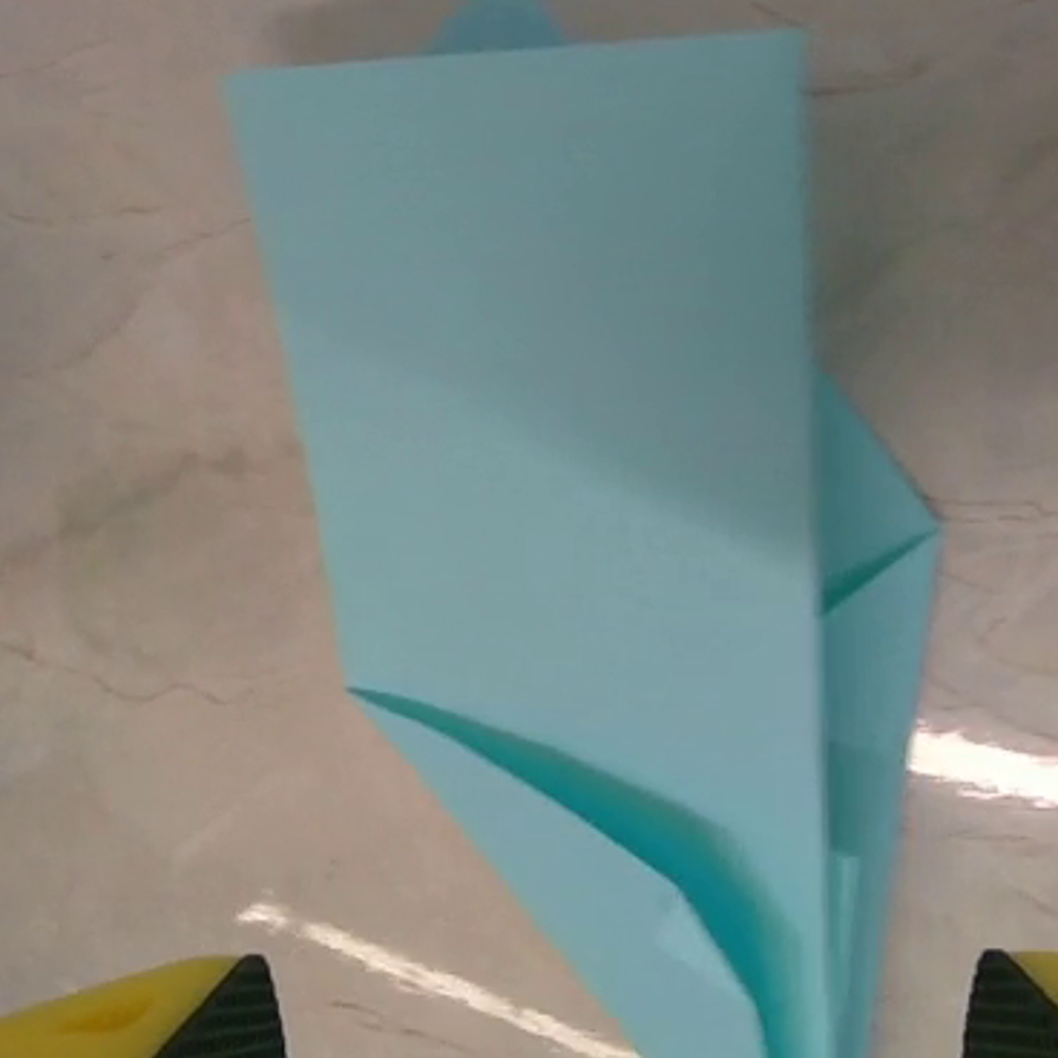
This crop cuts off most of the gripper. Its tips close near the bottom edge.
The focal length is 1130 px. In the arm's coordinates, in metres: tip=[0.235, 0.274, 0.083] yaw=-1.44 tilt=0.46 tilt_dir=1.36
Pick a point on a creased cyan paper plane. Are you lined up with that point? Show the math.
Creased cyan paper plane: at (628, 553)
Going straight down, the gripper lands at: (827, 714)
Gap right in the image ≈ -0.028 m
Gap up in the image ≈ 0.019 m
Image right, in the arm's axes = (cos(yaw), sin(yaw)) = (cos(-1.44), sin(-1.44)) = (0.130, -0.991)
Image up, in the arm's axes = (-sin(yaw), cos(yaw)) = (0.991, 0.130)
Move = gap right × image right + gap up × image up = -0.028 × (0.130, -0.991) + 0.019 × (0.991, 0.130) = (0.015, 0.030) m
Goal = tip + move = (0.235, 0.274) + (0.015, 0.030) = (0.250, 0.304) m
Length of the move = √(0.015² + 0.030²) = 0.034 m
Lined up (within 0.02 m)? 0.034 ≥ 0.02, so no
